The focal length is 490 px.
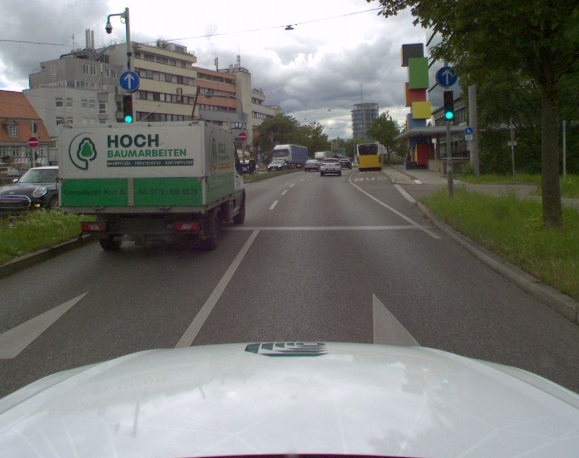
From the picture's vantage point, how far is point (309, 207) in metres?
15.3

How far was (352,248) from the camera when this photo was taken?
843cm

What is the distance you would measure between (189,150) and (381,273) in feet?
9.85

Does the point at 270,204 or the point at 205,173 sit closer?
the point at 205,173

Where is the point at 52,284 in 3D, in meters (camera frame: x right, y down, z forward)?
(-3.00, 0.67, 6.30)

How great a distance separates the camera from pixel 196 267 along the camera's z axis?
7123 millimetres

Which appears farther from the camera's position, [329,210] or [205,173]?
[329,210]

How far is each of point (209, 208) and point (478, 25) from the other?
5000 mm

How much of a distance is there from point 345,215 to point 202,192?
21.9 feet

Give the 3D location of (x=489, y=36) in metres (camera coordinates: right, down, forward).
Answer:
(3.16, -3.00, 7.46)

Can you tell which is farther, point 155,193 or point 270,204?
point 270,204

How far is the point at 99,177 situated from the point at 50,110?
244 feet

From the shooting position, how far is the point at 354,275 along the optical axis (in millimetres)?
6595

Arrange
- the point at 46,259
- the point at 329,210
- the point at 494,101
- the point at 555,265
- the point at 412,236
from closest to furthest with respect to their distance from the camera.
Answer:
the point at 555,265 → the point at 46,259 → the point at 412,236 → the point at 329,210 → the point at 494,101

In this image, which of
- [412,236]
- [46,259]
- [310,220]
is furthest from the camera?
[310,220]

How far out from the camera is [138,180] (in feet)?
20.9

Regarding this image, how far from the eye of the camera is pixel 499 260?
6.76 meters

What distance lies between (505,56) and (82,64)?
79.6m

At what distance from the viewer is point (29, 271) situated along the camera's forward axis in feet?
22.7

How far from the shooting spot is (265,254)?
8.05 m

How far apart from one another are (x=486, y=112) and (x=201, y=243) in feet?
88.7

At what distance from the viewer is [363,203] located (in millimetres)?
15984

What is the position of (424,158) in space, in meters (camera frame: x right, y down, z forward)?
(12.99, -6.79, 47.16)
